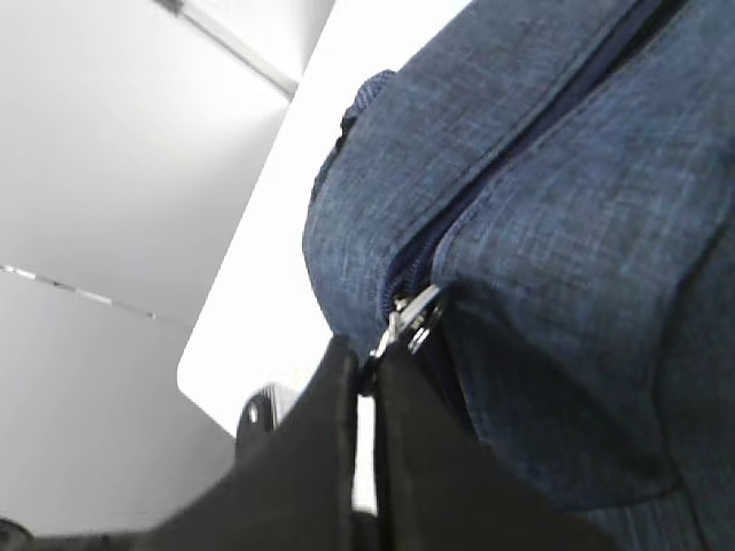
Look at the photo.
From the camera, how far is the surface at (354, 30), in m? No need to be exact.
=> 0.69
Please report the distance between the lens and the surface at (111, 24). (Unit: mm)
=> 612
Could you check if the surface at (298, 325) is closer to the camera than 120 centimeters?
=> yes
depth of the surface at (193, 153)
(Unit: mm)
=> 722
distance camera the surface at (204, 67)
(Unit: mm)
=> 682
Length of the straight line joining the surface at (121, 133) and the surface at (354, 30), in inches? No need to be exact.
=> 12
